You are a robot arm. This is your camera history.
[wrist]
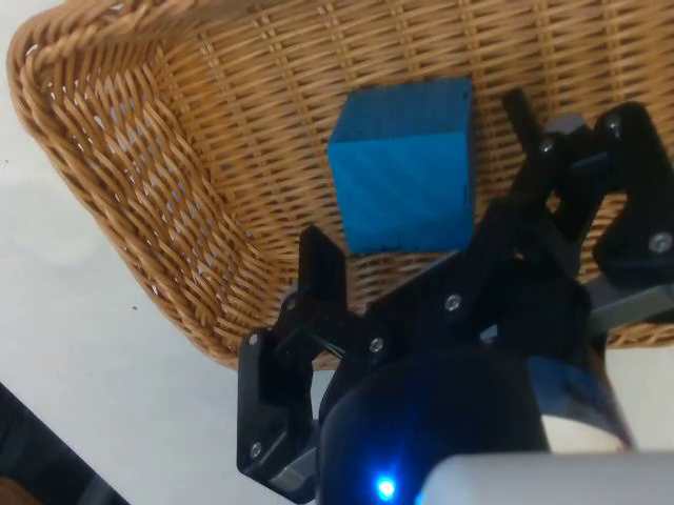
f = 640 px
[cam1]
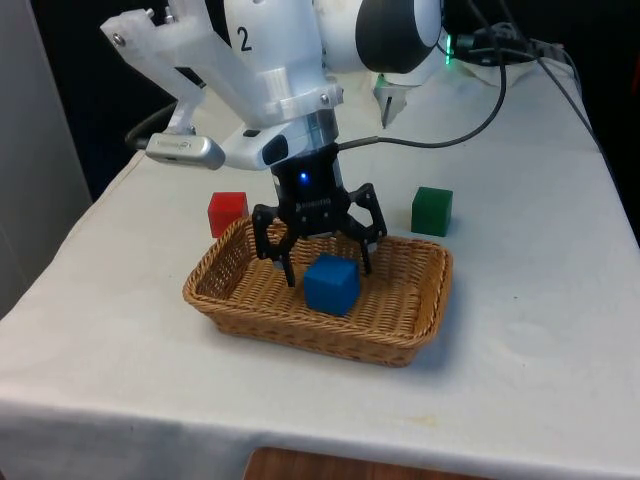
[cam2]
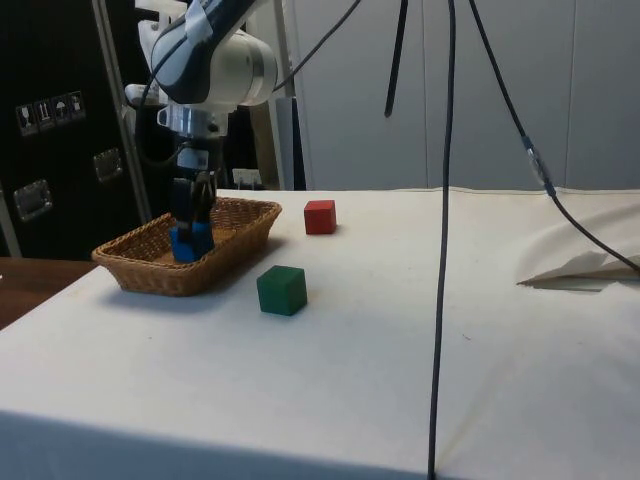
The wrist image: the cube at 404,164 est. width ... 5 centimetres
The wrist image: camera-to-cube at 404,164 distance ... 23 centimetres
